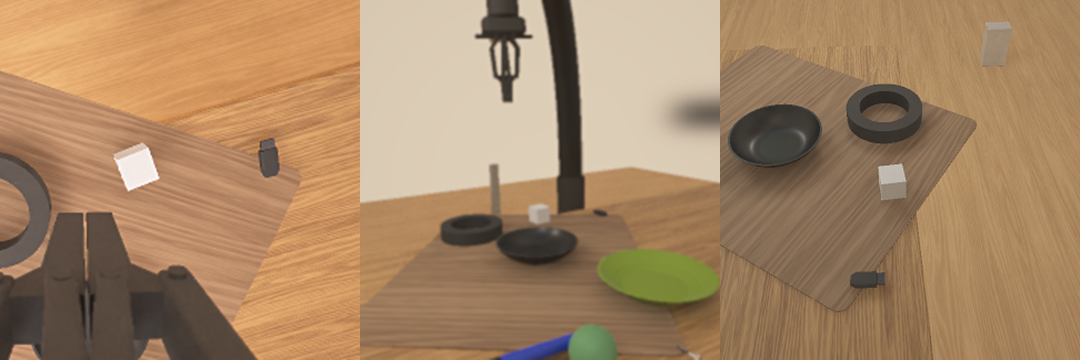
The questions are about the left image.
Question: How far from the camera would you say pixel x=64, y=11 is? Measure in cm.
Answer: Its depth is about 111.6 cm.

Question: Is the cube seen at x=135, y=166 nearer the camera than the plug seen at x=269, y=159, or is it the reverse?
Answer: The cube is nearer the lens.

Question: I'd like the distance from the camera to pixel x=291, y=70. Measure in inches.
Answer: Pixel x=291, y=70 sits about 53.5 in away.

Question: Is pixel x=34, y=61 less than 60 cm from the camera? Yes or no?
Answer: no

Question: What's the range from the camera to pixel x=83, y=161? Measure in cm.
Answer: 36.2 cm.

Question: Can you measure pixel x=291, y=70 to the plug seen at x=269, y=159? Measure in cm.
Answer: It's about 104.0 cm.

